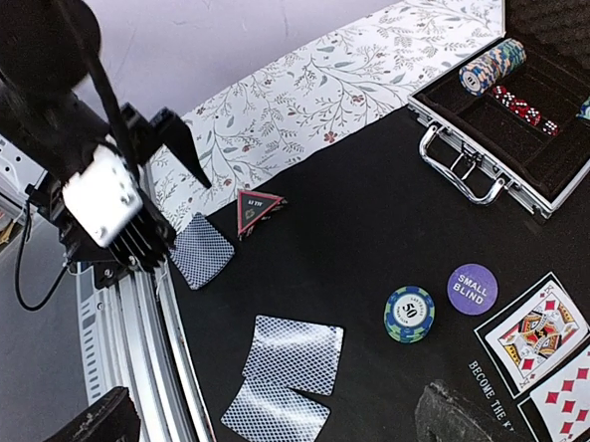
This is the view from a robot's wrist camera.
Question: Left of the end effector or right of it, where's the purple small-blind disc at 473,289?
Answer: right

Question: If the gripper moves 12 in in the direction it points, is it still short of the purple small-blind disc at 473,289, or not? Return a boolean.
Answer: false

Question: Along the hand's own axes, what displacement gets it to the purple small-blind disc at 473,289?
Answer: right by 6.8 in, down by 2.6 in and forward by 5.9 in

